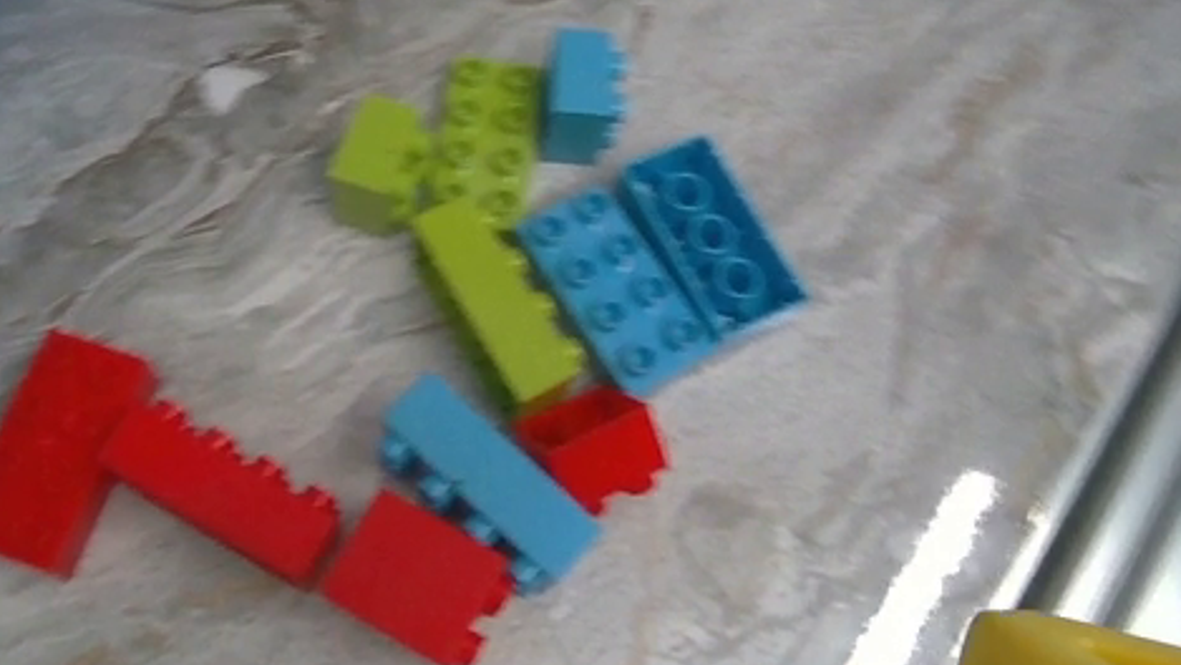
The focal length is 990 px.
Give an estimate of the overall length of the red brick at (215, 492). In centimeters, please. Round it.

About 7 centimeters

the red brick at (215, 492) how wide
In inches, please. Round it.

About 1 inch

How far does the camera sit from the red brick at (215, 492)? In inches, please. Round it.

About 10 inches

